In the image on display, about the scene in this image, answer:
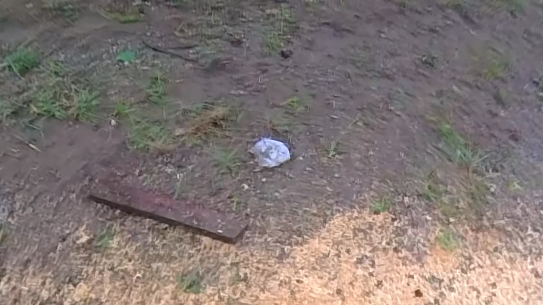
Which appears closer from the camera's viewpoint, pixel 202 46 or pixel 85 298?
pixel 85 298

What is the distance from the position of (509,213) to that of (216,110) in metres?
1.281

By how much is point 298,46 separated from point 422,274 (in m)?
1.292

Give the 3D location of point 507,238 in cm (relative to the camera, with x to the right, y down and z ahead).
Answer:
(90.9, 33.0, 144.8)

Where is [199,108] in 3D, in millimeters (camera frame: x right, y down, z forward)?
(-307, -186, 1598)

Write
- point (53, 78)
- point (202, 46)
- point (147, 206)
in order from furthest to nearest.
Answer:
point (202, 46), point (53, 78), point (147, 206)

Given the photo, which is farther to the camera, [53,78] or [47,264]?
[53,78]

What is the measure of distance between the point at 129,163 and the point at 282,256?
0.662m

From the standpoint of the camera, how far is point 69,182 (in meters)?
1.335

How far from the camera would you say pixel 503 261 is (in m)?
1.372

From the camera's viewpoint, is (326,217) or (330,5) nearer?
(326,217)

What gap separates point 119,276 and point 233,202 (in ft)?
1.432

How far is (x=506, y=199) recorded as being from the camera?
1574 millimetres

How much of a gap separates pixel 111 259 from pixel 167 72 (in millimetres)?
891

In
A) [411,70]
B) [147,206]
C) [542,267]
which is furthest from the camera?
[411,70]

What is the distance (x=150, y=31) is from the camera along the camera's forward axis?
190.0 cm

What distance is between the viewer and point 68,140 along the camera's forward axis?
1.457 metres

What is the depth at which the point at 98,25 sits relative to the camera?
1.906 metres

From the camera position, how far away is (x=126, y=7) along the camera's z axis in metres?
2.022

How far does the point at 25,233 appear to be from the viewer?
1.201 metres

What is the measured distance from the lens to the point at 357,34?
224.8 centimetres

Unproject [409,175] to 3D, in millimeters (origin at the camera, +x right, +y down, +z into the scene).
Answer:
(558, 92, 1514)

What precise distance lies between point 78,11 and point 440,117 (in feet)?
6.274
